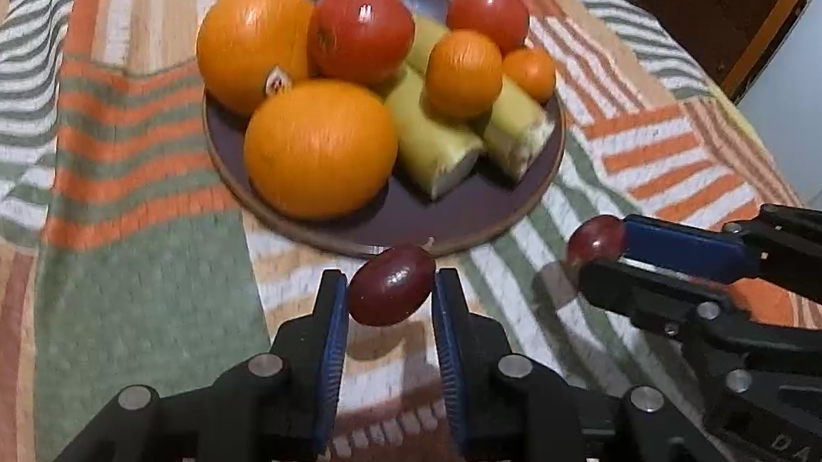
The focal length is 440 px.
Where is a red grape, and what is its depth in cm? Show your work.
Position in the image: (392, 286)
Endpoints: (369, 260), (414, 312)
Size in the image = √((414 − 369)² + (312 − 260)²) = 69 px
Real size ≈ 2.0 cm
Depth = focal length × real size / size in the image = 440 × 2.0 / 69 = 12.8 cm
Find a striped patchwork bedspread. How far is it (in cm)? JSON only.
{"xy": [122, 268], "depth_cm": 16.3}
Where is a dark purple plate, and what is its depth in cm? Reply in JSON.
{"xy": [449, 226], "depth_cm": 18.9}
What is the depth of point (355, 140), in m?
0.167
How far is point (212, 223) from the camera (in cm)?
18.3
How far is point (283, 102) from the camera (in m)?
0.169
